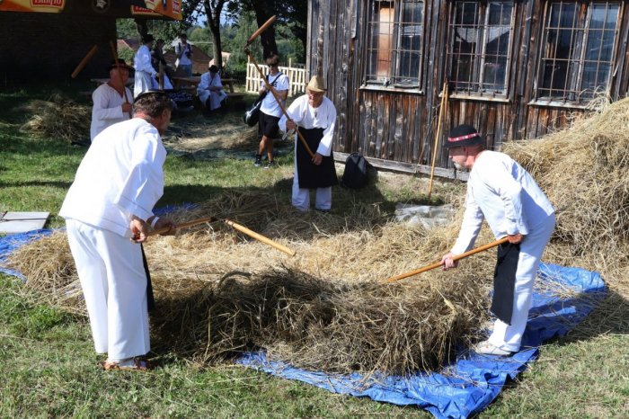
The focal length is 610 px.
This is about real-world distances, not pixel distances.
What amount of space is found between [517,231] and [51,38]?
57.7 ft

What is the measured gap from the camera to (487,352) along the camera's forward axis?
407 cm

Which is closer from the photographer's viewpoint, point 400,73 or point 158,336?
point 158,336

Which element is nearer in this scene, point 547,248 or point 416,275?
point 416,275

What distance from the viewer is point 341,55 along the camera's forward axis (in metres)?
8.61

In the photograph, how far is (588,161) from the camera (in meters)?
5.71

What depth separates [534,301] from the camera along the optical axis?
16.2ft

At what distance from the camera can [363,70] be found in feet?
27.8

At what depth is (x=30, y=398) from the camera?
135 inches

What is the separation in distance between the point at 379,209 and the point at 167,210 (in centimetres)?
243

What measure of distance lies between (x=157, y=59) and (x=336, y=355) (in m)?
11.4

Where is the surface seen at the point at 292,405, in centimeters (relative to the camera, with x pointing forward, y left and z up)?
(349, 13, -112)

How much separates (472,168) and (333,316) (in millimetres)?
1314

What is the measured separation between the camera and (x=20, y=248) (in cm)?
541

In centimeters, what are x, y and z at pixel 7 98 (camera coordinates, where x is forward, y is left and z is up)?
(1420, 712, 257)

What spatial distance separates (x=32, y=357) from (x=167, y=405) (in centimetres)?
106

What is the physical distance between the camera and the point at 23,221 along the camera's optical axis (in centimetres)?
639

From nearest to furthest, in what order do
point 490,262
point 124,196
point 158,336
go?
point 124,196 → point 158,336 → point 490,262

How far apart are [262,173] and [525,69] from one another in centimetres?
385

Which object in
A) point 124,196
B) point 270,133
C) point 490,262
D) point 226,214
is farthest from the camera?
point 270,133

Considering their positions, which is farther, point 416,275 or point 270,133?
point 270,133

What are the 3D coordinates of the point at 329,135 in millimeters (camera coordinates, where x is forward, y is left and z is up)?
(6957, -169, 843)

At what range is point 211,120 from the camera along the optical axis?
1367cm
